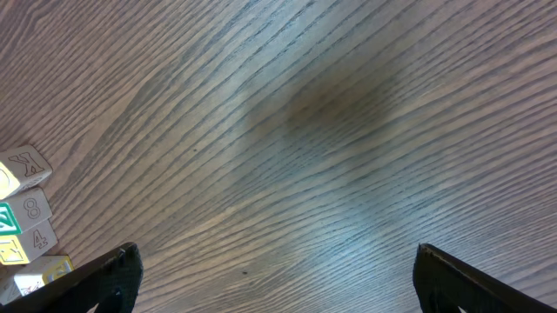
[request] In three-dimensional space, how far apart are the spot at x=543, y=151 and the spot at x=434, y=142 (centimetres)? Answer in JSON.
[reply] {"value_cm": 7.3}
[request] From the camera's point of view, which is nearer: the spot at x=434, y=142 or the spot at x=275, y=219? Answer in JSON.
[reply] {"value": "spot at x=434, y=142"}
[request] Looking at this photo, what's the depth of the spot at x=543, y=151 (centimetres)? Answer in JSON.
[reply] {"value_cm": 19.5}
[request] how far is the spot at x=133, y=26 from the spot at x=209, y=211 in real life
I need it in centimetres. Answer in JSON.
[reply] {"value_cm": 15.5}
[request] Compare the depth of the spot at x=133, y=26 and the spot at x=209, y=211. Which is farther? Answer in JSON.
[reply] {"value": "spot at x=209, y=211"}
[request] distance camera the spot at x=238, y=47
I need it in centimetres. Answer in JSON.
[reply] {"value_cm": 19.9}
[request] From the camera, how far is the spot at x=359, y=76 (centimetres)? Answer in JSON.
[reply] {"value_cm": 19.4}
